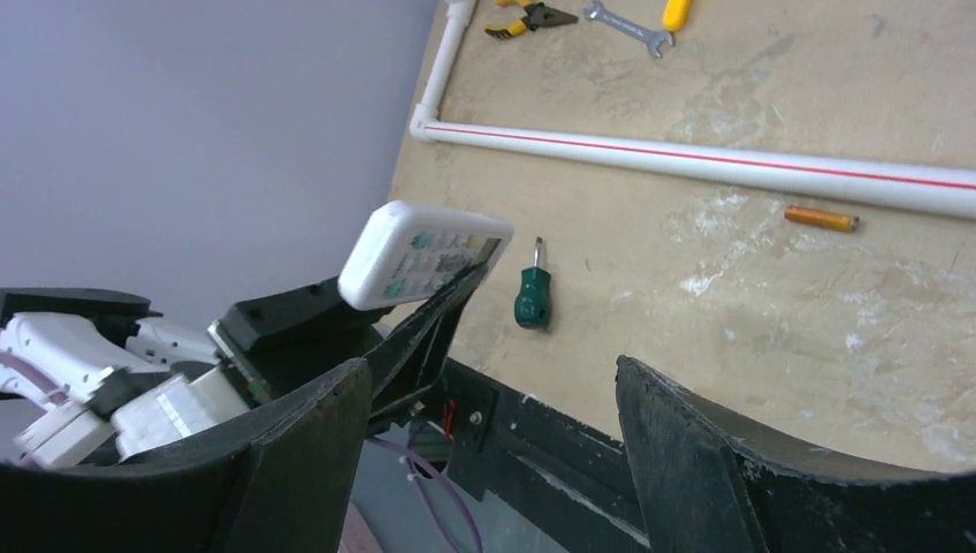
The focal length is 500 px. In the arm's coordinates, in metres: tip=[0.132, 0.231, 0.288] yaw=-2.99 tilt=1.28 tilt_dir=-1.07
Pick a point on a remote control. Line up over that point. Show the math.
Remote control: pixel (421, 241)
Going straight down, the gripper lands at: (812, 408)
Gap right in the picture ≈ -0.052 m
Gap up in the picture ≈ 0.059 m
Picture right, in the arm's axes = (cos(yaw), sin(yaw)) = (cos(-2.99), sin(-2.99)) = (-0.989, -0.151)
Picture up, in the arm's axes = (-sin(yaw), cos(yaw)) = (0.151, -0.989)
Move = gap right × picture right + gap up × picture up = -0.052 × (-0.989, -0.151) + 0.059 × (0.151, -0.989) = (0.060, -0.050) m
Target = tip + move = (0.132, 0.231) + (0.060, -0.050) = (0.192, 0.181) m
Length of the move = √(0.060² + (-0.050)²) = 0.078 m
Lined up before moving (within 0.02 m)? 0.078 ≥ 0.02, so no
